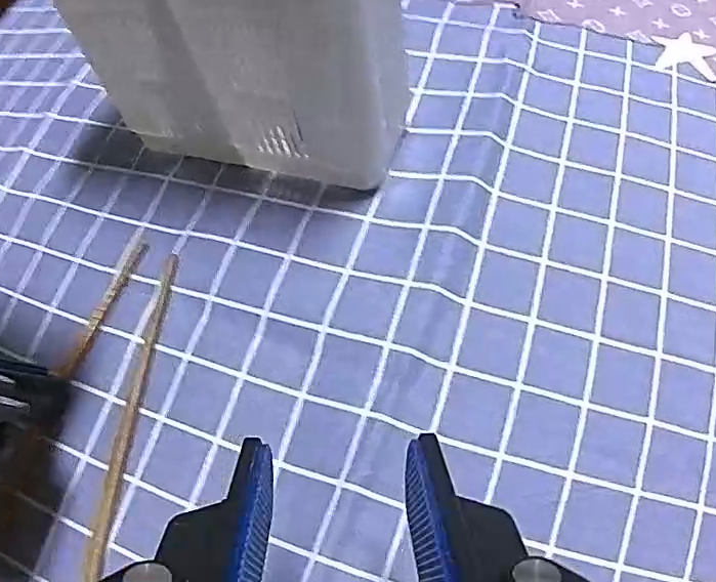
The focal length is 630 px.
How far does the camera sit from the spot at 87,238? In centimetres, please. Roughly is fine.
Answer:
The depth is 29 cm.
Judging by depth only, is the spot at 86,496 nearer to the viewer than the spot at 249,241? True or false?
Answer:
true
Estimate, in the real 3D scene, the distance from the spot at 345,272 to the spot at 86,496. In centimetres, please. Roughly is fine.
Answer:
About 14 cm, straight-line.
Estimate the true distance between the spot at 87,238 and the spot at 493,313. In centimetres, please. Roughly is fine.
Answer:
Just about 19 cm.
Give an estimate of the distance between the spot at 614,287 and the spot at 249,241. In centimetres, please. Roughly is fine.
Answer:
It comes to 16 cm.
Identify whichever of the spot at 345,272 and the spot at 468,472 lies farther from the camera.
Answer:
Farther: the spot at 345,272
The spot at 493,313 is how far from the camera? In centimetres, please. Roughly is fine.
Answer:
The spot at 493,313 sits about 24 cm away.
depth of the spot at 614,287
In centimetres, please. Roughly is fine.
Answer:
That's 24 cm.
